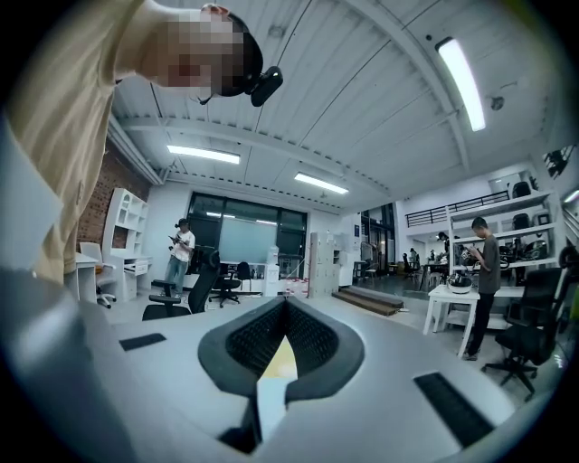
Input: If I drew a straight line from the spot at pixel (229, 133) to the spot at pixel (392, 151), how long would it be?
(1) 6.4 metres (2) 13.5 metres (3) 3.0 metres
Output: 3
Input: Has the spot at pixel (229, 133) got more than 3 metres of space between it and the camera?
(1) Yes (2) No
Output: 2
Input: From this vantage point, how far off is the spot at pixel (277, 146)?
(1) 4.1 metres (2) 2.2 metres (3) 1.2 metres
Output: 2
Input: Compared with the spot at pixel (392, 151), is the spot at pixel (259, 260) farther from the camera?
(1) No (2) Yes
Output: 2
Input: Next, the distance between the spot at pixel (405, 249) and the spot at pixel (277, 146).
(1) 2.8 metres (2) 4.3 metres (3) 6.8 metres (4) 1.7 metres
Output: 3
